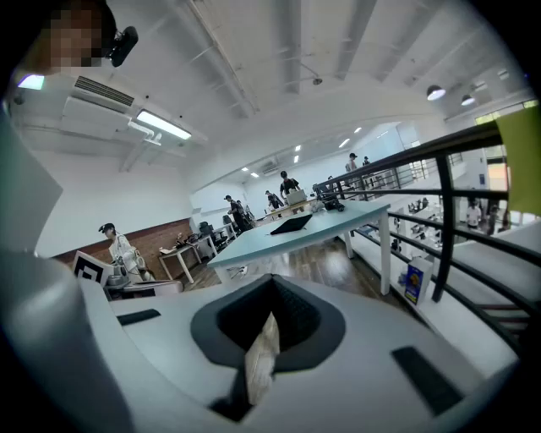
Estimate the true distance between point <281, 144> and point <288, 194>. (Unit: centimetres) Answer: around 133 centimetres
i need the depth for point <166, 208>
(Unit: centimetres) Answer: around 273 centimetres
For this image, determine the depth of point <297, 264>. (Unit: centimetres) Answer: around 177 centimetres
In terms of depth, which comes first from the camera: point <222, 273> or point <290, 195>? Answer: point <222, 273>
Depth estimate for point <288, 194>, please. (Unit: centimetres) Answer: around 283 centimetres
